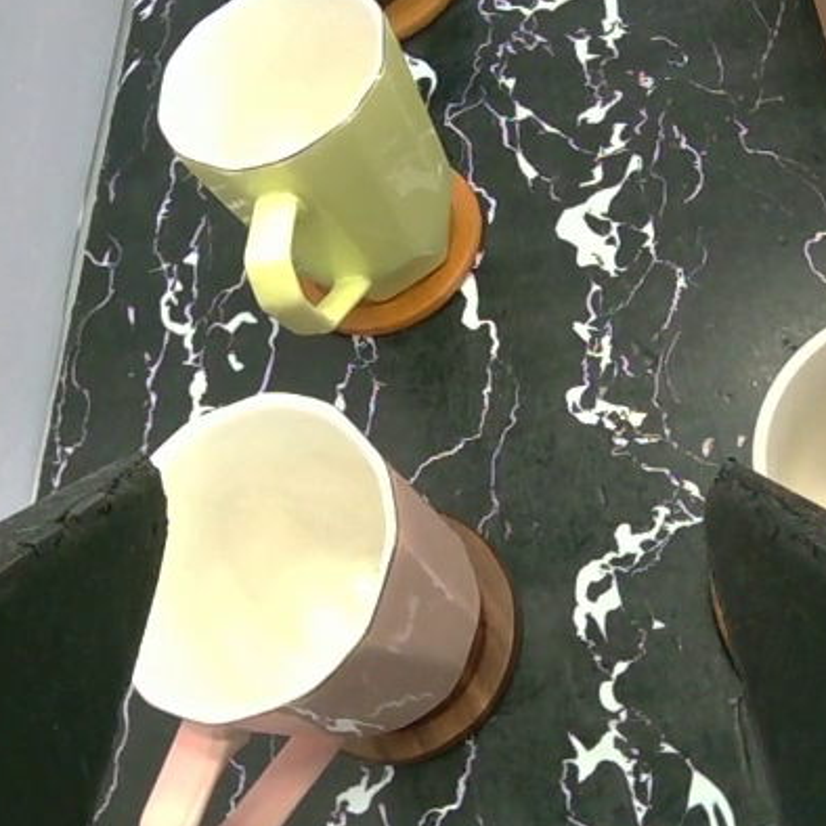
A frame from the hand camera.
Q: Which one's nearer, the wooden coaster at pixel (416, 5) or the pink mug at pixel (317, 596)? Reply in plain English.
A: Pretty sure it's the pink mug.
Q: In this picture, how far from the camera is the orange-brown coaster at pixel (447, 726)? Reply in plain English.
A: Looks like 30.0 cm.
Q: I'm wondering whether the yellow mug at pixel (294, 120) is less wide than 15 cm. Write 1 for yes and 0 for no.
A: 1
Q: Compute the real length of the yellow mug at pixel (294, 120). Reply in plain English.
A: Around 12.3 cm, longest side.
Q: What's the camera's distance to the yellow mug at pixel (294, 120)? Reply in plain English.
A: 29.8 cm from the camera.
